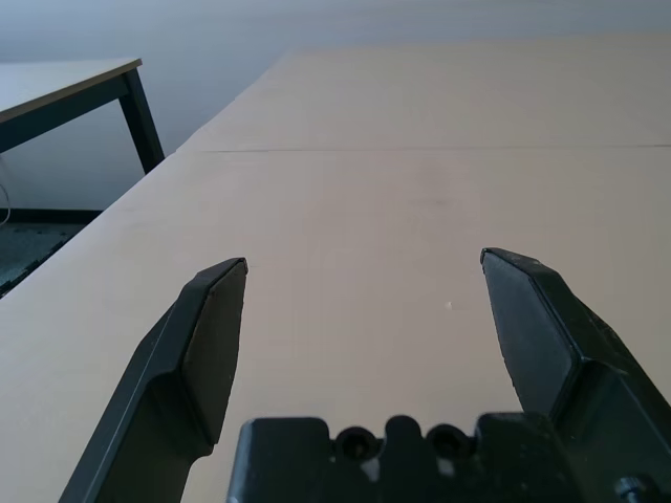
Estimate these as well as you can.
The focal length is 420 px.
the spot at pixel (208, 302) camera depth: 9.7 centimetres.
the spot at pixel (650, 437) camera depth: 6.6 centimetres.
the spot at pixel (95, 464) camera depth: 6.4 centimetres.
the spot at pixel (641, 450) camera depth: 6.8 centimetres.
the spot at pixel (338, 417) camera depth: 17.7 centimetres.
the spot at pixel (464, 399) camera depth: 18.1 centimetres.
